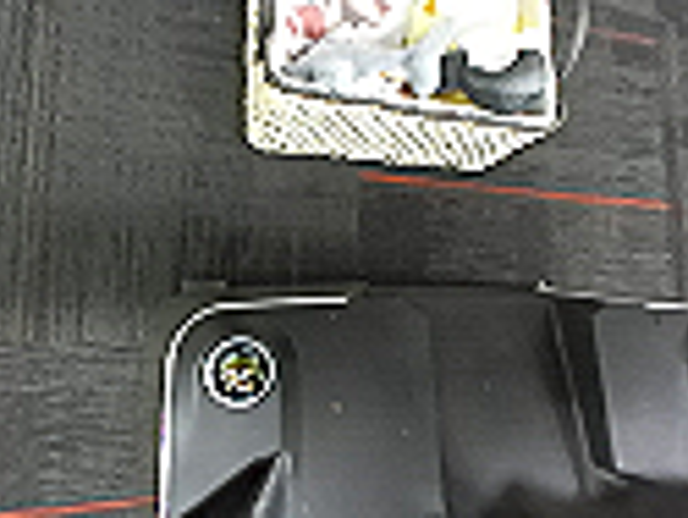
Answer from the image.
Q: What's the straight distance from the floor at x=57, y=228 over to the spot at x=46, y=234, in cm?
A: 1.4 cm
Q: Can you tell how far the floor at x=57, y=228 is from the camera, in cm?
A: 60.7 cm
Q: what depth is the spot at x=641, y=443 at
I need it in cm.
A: 49.8 cm
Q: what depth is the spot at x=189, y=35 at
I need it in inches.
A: 26.7 in
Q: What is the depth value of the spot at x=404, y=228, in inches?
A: 30.0 in
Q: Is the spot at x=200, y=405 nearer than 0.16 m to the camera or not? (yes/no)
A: no
